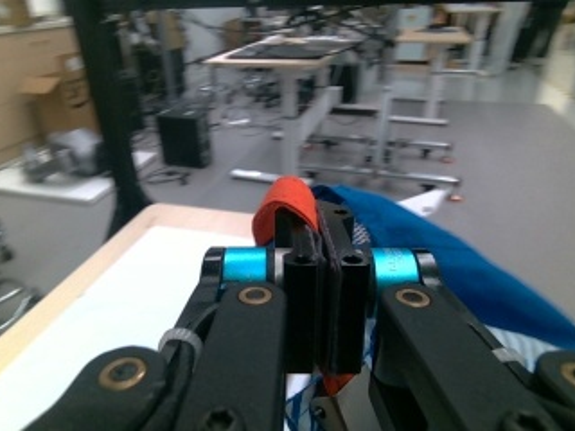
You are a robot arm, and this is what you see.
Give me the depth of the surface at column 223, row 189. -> 227 cm
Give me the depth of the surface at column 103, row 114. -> 131 cm
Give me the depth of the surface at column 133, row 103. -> 320 cm
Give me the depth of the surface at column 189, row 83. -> 418 cm
